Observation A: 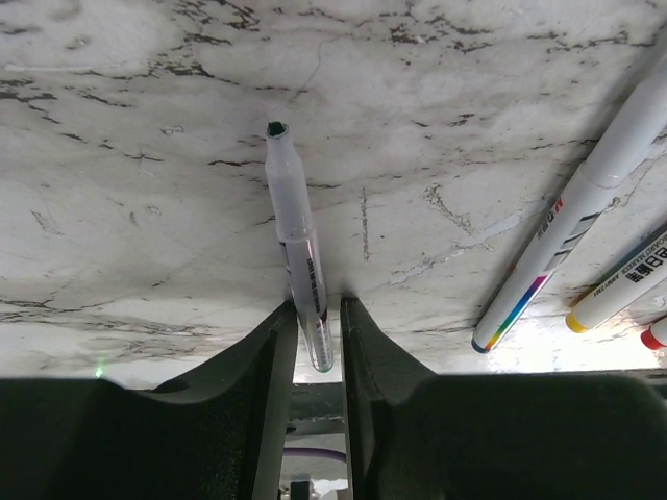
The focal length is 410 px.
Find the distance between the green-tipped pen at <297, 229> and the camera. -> around 10 cm
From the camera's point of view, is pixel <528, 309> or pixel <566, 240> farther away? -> pixel <528, 309>
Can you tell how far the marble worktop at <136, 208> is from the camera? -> around 10 cm
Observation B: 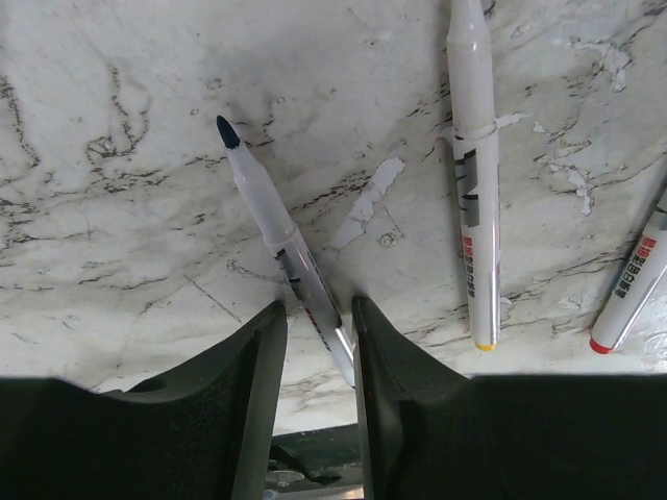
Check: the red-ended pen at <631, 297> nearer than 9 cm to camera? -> nope
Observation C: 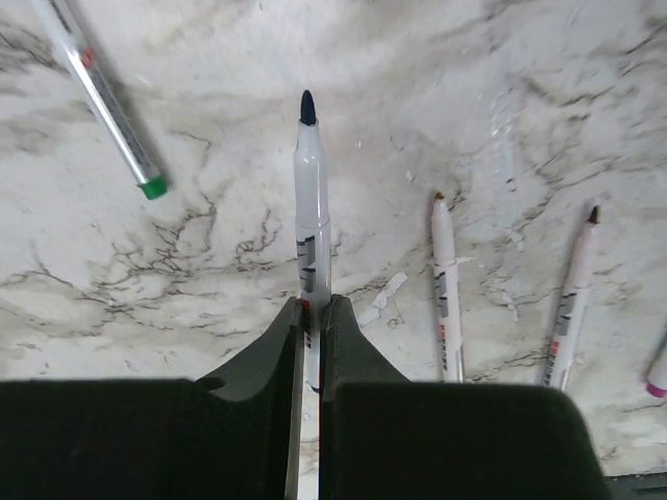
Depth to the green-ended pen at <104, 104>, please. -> around 14 cm
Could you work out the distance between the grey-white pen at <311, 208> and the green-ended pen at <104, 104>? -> around 10 cm
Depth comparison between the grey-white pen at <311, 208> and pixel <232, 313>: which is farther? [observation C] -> pixel <232, 313>
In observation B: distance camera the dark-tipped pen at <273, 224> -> around 11 cm
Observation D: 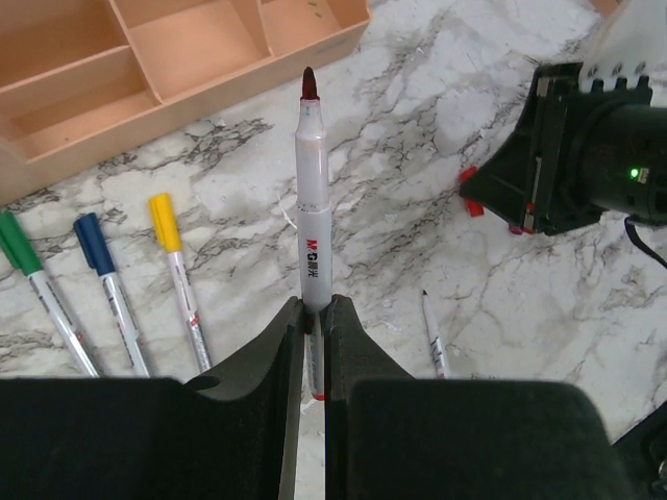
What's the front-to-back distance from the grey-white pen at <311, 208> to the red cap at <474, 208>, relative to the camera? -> around 24 cm
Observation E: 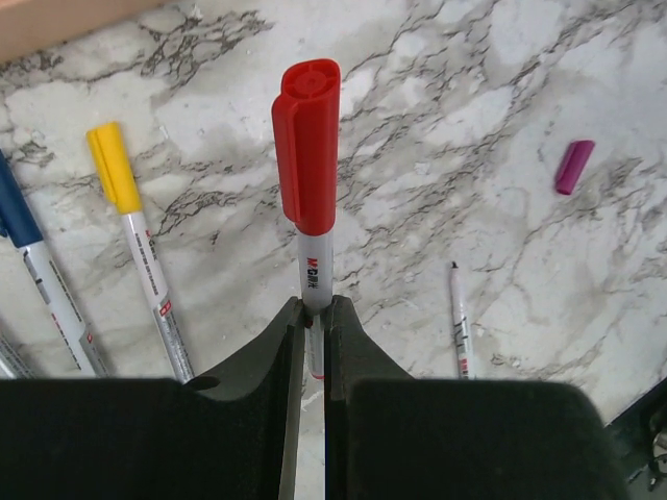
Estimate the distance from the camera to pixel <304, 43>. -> around 22 cm
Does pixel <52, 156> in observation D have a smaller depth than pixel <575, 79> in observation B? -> nope
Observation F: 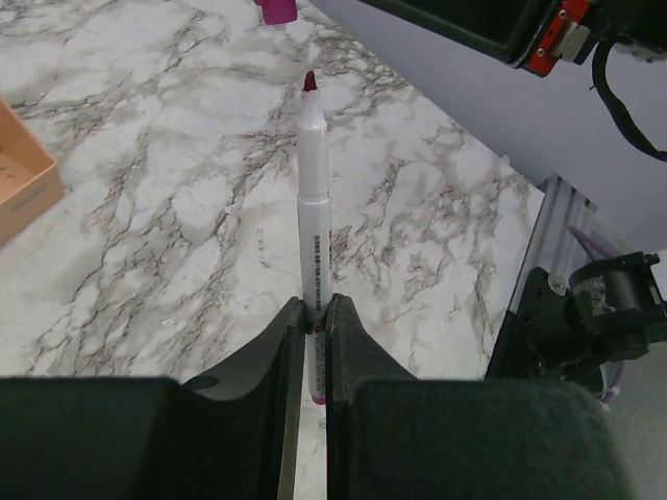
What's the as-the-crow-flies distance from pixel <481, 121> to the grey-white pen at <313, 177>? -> around 61 cm
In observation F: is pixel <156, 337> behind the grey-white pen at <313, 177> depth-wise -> yep
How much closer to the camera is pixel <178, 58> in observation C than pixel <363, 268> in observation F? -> 28 cm
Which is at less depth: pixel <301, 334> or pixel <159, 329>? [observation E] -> pixel <301, 334>
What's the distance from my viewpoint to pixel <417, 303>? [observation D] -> around 33 cm
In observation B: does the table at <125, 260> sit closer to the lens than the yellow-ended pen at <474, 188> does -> nope
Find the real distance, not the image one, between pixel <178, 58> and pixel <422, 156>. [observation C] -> around 10 cm
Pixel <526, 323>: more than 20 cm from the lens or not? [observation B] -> nope
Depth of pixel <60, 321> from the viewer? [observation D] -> around 25 cm
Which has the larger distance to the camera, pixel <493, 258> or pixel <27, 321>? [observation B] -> pixel <27, 321>
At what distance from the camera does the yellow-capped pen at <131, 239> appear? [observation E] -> around 19 cm
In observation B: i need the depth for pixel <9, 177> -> around 10 cm
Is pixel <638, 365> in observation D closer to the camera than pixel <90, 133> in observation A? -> nope
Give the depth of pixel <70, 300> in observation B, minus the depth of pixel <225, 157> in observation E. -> -7 cm
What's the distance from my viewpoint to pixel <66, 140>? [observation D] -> around 26 cm
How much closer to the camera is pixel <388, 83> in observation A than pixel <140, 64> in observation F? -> 35 cm
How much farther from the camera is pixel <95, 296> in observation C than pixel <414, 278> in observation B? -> 6 cm
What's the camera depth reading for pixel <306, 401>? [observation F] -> around 34 cm
